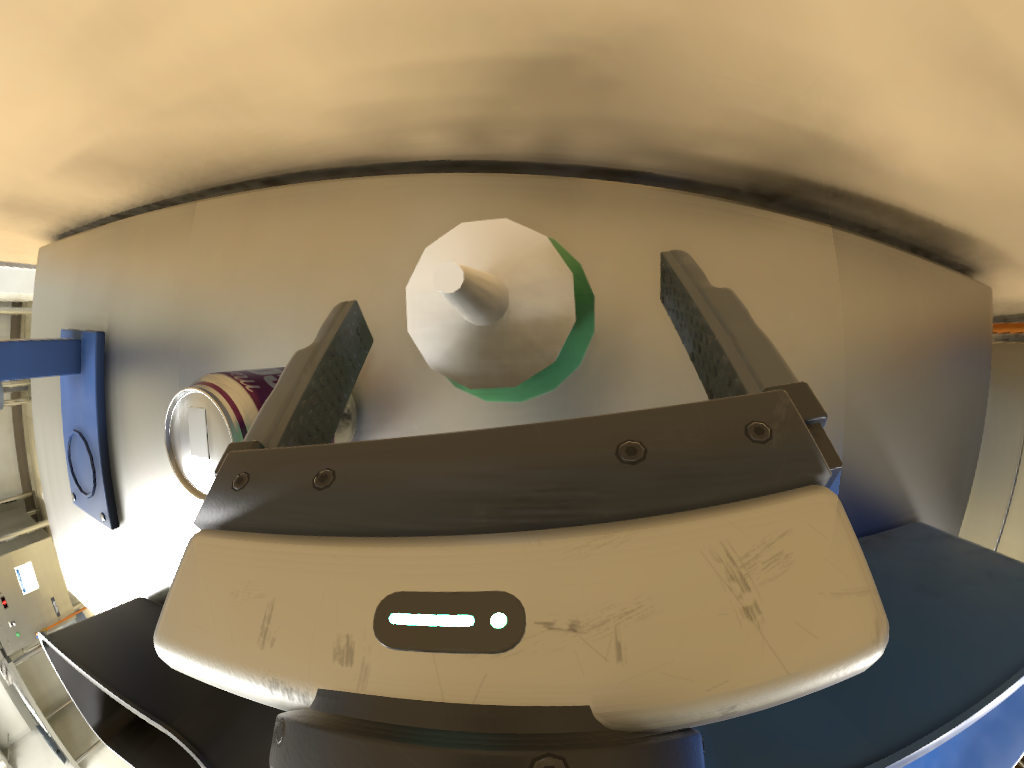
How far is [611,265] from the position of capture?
0.25m

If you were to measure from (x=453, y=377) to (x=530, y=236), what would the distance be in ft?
0.12

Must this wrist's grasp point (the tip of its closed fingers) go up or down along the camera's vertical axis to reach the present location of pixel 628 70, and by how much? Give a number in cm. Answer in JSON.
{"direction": "up", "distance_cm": 10.7}

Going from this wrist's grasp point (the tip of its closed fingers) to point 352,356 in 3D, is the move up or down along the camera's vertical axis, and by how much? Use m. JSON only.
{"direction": "down", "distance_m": 0.022}

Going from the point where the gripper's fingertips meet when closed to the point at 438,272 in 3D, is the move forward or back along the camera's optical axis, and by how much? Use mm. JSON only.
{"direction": "back", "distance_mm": 86}

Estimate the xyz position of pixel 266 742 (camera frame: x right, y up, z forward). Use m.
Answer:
(-0.202, -0.295, 0.217)

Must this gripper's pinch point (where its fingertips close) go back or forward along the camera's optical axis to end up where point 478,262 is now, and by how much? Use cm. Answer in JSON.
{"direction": "back", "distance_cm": 5.6}

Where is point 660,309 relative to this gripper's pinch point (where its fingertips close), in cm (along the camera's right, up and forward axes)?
(9.3, 1.4, 9.7)

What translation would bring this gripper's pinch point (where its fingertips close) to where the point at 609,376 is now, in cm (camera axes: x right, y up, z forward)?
(6.1, -2.7, 10.4)

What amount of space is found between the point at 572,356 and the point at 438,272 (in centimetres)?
6.4

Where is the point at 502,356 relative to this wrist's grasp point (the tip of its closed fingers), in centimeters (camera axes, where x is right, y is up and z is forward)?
(0.0, -2.5, -5.3)

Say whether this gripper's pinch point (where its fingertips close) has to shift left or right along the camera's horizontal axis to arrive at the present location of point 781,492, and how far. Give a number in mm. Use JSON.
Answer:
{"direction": "right", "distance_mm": 40}

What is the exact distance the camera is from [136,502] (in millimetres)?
320

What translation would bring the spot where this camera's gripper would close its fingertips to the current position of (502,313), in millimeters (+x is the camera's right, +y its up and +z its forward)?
(0, -17, -59)

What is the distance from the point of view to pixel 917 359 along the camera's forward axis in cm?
22.2

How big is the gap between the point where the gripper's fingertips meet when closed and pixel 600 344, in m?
0.12

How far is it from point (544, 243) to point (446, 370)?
3.8 cm

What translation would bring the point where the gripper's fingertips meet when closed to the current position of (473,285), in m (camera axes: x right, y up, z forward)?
(-0.004, -0.016, -0.081)

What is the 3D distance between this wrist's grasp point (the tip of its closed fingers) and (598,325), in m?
0.12

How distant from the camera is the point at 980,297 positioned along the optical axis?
0.672ft
